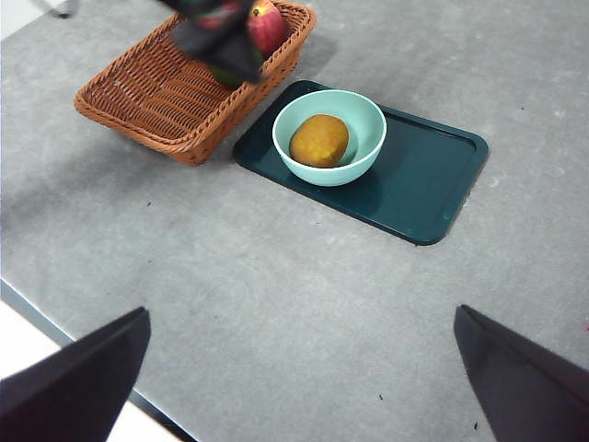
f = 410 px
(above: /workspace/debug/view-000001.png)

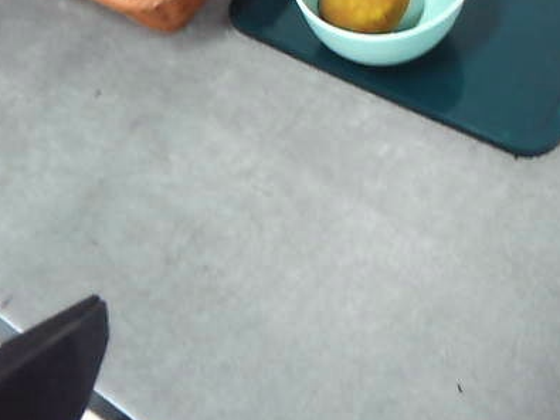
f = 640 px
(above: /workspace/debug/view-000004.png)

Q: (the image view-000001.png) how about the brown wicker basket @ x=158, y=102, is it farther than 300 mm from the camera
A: Yes
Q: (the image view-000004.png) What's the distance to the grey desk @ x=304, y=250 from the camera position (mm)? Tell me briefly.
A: 394 mm, roughly.
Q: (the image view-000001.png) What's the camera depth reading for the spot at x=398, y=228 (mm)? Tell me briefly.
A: Roughly 424 mm.
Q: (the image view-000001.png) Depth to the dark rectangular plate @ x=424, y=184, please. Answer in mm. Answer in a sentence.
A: I'd say 452 mm.
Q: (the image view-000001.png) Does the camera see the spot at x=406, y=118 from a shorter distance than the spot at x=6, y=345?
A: No
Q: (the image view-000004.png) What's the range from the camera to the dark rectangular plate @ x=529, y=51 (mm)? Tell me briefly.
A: Roughly 428 mm from the viewpoint.
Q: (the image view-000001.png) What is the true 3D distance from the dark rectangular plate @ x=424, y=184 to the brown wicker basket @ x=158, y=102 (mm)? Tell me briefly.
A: About 364 mm, straight-line.
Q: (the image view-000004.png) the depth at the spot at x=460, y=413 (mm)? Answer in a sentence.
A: I'd estimate 337 mm.
